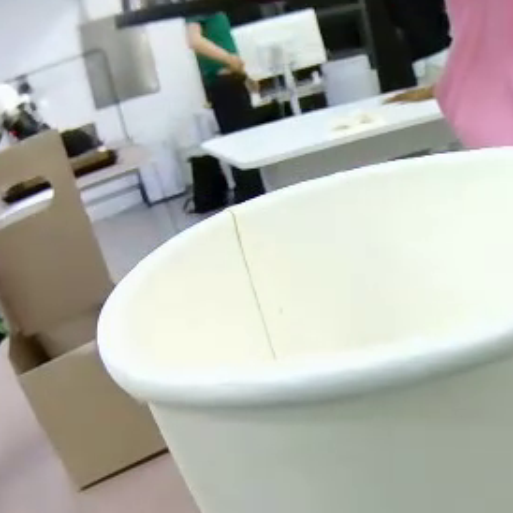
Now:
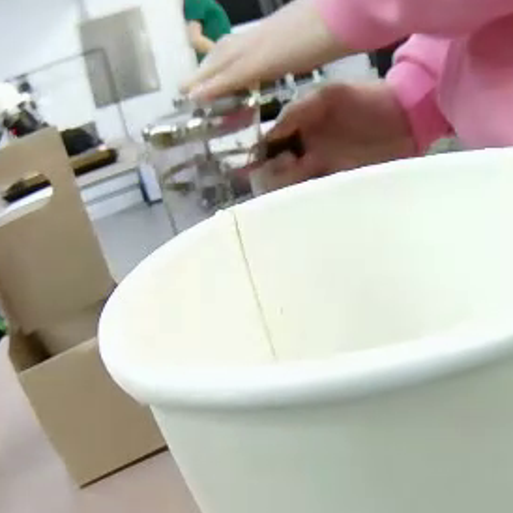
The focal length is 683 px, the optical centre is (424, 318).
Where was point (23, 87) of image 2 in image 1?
[23, 88]
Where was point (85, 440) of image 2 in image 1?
[85, 443]
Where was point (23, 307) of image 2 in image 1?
[23, 310]
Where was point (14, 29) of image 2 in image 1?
[13, 30]
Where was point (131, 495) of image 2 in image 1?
[132, 497]
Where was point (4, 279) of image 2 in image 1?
[4, 281]
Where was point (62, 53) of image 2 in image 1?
[62, 54]
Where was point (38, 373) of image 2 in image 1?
[39, 375]
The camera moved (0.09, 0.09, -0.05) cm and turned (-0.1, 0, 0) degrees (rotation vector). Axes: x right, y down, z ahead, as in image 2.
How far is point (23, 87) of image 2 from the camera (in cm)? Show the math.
In image 1: (23, 88)
Lens distortion: too large to triangulate
Depth ≈ 505.8 cm
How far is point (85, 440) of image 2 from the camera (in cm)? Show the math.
In image 1: (85, 443)
Lens distortion: too large to triangulate
Depth ≈ 41.3 cm
